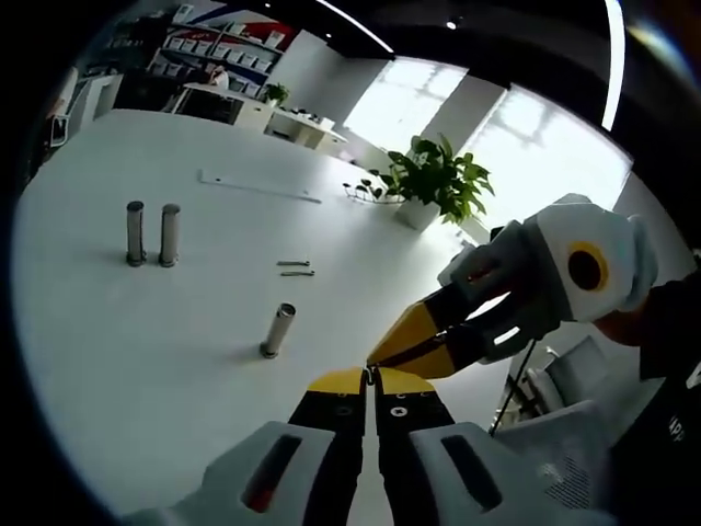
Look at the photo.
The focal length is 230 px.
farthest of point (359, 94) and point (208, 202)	point (359, 94)
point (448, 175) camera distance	72cm
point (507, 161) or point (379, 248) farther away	point (507, 161)
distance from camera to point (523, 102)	179cm
